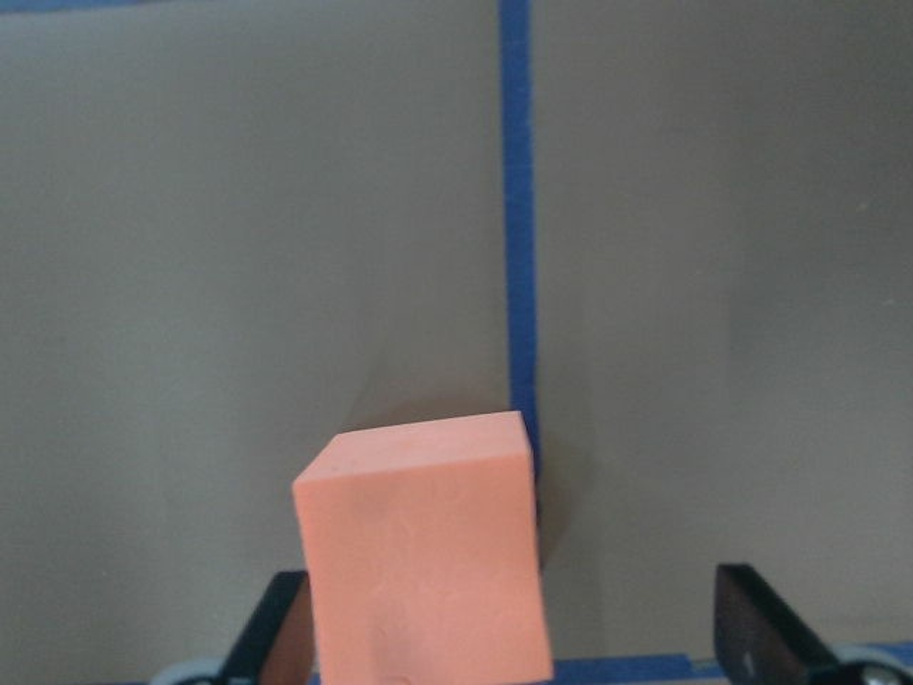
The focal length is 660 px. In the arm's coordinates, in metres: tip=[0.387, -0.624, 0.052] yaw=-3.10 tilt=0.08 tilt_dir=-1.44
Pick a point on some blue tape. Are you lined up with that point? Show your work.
Blue tape: at (524, 229)
Spot straight below the gripper: (508, 577)
Gap right in the picture ≈ 0.010 m
Gap up in the picture ≈ 0.094 m
Picture right, in the arm's axes = (cos(yaw), sin(yaw)) = (cos(-3.10), sin(-3.10)) = (-0.999, -0.042)
Picture up, in the arm's axes = (-sin(yaw), cos(yaw)) = (0.042, -0.999)
Move = gap right · picture right + gap up · picture up = 0.010 · (-0.999, -0.042) + 0.094 · (0.042, -0.999) = (-0.006, -0.094) m
Target = tip + move = (0.387, -0.624) + (-0.006, -0.094) = (0.381, -0.718) m
Distance to move = √((-0.006)² + (-0.094)²) = 0.094 m
Lined up (within 0.02 m)? 0.094 ≥ 0.02, so no
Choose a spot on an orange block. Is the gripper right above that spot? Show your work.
Orange block: at (417, 513)
Spot straight below the gripper: (508, 577)
Gap right in the picture ≈ -0.022 m
Gap up in the picture ≈ 0.017 m
Picture right, in the arm's axes = (cos(yaw), sin(yaw)) = (cos(-3.10), sin(-3.10)) = (-0.999, -0.042)
Picture up, in the arm's axes = (-sin(yaw), cos(yaw)) = (0.042, -0.999)
Move = gap right · picture right + gap up · picture up = -0.022 · (-0.999, -0.042) + 0.017 · (0.042, -0.999) = (0.023, -0.016) m
Target = tip + move = (0.387, -0.624) + (0.023, -0.016) = (0.410, -0.640) m
Distance to move = √(0.023² + (-0.016)²) = 0.028 m
Lined up (within 0.02 m)? 0.028 ≥ 0.02, so no
